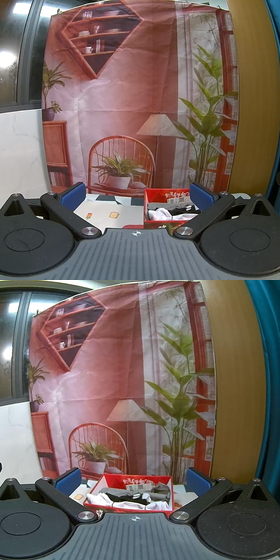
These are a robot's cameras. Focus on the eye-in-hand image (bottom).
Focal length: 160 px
Which has the larger depth value, point (267, 473) or the wooden panel at (236, 387)?

wooden panel at (236, 387)

How much distance lies between the wooden panel at (236, 387) and the red box at (135, 479), point to point (cm)? Digits only.

67.4

What distance is the red box at (135, 479) from the camera at (cm)? Digits only.

67.0

Let me know the depth of point (165, 317). Answer in cm. Digits only.

76.4

